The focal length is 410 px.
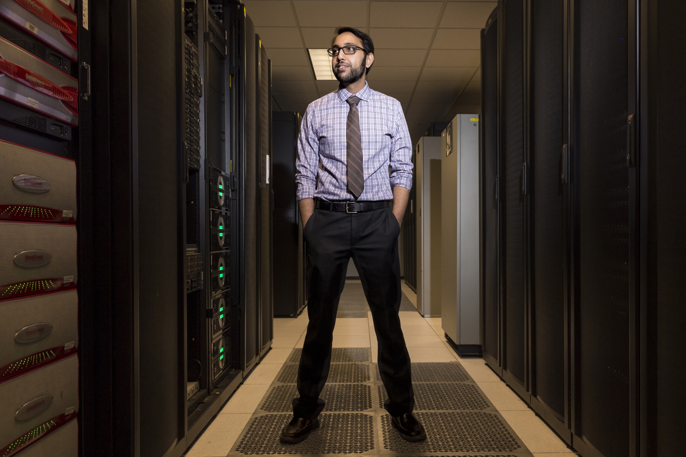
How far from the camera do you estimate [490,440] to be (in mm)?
1587

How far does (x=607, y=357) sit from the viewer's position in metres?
1.35

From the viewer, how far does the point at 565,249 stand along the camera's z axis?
1611mm

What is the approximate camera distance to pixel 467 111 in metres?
6.91

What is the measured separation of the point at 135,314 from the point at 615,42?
1.65 meters

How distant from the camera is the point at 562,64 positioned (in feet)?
5.37

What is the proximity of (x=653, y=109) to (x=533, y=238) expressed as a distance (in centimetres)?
96

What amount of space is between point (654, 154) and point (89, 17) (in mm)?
1554

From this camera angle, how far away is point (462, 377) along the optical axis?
2.38 m

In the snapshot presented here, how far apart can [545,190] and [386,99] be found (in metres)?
0.82

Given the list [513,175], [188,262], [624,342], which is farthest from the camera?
[513,175]

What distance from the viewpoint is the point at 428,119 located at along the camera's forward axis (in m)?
7.46

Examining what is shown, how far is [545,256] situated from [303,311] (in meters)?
3.40

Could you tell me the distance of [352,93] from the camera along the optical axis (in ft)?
5.62

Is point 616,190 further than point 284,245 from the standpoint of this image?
No

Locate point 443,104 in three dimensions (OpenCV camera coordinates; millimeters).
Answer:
(1627, -2014, 6625)

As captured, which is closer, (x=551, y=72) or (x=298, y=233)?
(x=551, y=72)

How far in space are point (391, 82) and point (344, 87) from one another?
4.23 metres

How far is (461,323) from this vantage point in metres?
2.88

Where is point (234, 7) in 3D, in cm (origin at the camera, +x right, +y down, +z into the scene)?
(-62, -127, 234)

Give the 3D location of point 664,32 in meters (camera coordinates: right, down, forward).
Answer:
(0.82, -0.50, 1.04)

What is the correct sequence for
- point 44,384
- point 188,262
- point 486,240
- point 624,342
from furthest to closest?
point 486,240, point 188,262, point 624,342, point 44,384

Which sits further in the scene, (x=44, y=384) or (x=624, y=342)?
(x=624, y=342)
